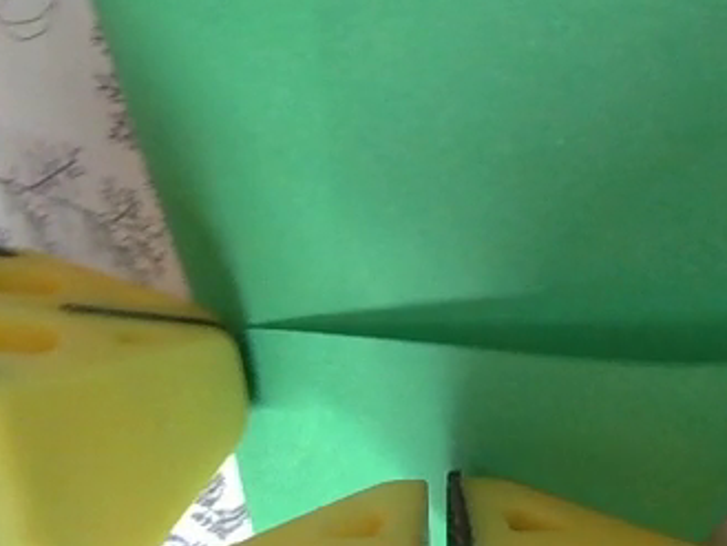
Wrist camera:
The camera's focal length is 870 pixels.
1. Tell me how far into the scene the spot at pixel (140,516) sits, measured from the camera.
approx. 4 inches
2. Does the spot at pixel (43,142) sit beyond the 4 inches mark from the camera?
yes
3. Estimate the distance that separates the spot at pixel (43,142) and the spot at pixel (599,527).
approx. 4 inches
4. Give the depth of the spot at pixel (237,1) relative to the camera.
approx. 4 inches
